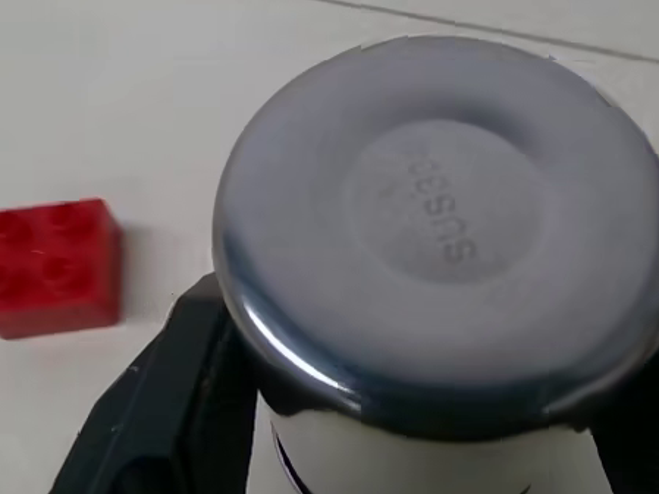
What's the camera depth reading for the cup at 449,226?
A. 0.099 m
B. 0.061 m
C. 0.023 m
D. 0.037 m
B. 0.061 m
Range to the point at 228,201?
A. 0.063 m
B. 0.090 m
A. 0.063 m
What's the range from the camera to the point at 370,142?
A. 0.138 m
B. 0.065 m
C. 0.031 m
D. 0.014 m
B. 0.065 m
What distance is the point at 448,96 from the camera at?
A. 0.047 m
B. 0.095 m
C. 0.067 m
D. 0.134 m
C. 0.067 m
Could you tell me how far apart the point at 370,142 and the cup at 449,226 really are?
0.013 m
